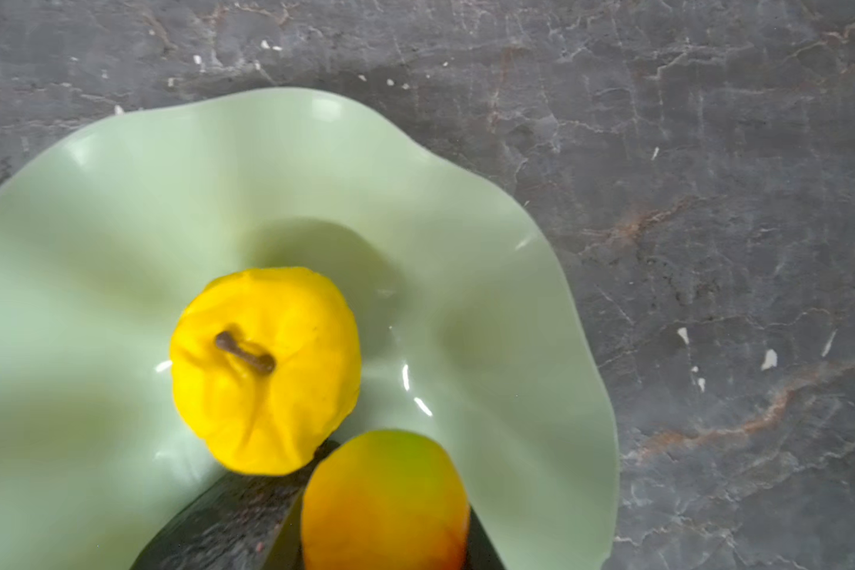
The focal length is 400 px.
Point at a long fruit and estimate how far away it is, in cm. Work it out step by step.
Location: (385, 511)
Opposite edges: (300, 533), (468, 533)
Size in the image = 468 − 300 = 168 px
Actual size ≈ 3.1 cm
Distance = focal length × actual size ÷ size in the image = 400 × 3.1 ÷ 168 = 7.4 cm
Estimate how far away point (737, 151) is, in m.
0.200
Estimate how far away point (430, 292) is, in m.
0.154
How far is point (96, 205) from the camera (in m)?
0.124
